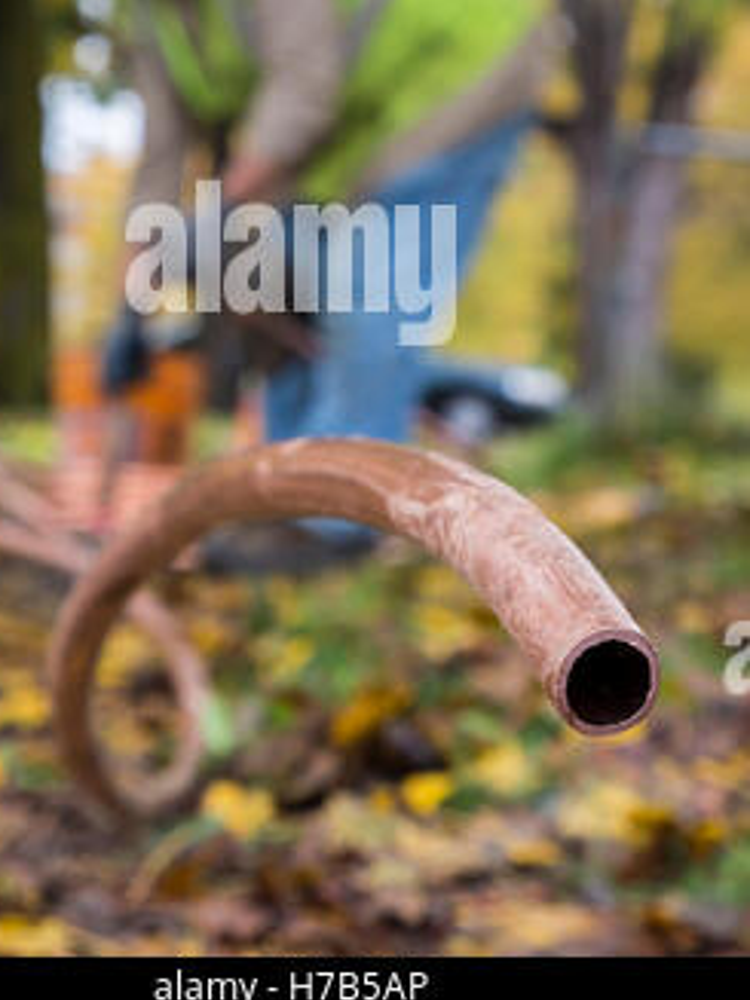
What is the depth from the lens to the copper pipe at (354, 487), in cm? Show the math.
Opposite edges: (55, 730), (638, 623)
Real span parallel to the image plane ≈ 36.2 cm
Span in the image = √((638 − 55)² + (730 − 623)²) = 593 px
Focal length ≈ 1790 px
Distance = focal length × real span / span in the image = 1790 × 36.2 / 593 = 109.3 cm
